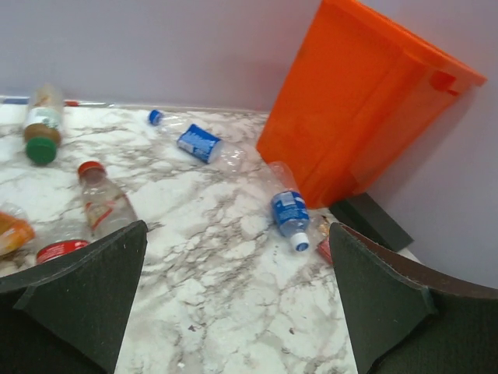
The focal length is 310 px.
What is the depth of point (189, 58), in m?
0.71
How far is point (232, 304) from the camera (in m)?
0.44
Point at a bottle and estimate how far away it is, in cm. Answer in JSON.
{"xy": [110, 212], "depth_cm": 40.0}
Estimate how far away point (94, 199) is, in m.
0.42
